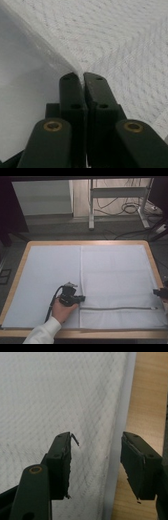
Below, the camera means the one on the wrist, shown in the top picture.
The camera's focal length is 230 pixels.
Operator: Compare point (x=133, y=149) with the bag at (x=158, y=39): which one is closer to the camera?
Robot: point (x=133, y=149)
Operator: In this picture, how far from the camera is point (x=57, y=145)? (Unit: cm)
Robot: 6.7
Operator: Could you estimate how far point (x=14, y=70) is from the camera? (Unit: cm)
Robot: 13.4
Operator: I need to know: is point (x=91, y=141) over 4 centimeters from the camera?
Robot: Yes
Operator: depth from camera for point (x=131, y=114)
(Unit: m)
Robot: 0.168
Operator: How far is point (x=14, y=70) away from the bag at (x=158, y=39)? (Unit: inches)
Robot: 5.1
